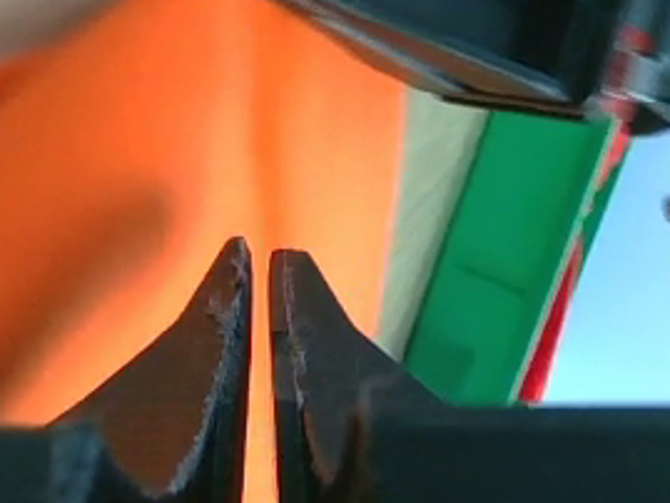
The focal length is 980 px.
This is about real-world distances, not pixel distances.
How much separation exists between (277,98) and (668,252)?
2.004 feet

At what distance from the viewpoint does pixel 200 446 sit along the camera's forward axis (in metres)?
0.075

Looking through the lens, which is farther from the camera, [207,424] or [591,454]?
[207,424]

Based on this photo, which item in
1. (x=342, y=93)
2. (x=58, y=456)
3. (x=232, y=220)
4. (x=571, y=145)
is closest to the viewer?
(x=58, y=456)

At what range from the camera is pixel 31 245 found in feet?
0.481

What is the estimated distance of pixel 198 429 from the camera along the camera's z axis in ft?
0.261

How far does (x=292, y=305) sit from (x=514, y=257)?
0.411 metres

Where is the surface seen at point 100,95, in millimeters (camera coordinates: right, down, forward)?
(-39, -26, 159)

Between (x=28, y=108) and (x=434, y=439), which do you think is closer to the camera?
(x=434, y=439)

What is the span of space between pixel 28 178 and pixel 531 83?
11.0cm

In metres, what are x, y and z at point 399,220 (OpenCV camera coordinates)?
(0.027, -0.014, 0.418)

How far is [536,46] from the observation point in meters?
0.215

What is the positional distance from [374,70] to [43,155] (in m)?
0.125

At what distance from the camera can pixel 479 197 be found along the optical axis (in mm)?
522

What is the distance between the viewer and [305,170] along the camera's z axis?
9.42 inches

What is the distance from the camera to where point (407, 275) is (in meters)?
0.472

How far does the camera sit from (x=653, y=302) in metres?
0.790

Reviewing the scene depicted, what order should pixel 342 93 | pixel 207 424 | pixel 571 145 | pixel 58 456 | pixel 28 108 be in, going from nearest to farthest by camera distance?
1. pixel 58 456
2. pixel 207 424
3. pixel 28 108
4. pixel 342 93
5. pixel 571 145

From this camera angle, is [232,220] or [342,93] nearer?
[232,220]

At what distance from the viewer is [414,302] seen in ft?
1.708

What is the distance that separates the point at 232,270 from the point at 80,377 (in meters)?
0.049

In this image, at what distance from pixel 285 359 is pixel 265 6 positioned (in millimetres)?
118

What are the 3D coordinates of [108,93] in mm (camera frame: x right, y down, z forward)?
(-38, -27, 161)
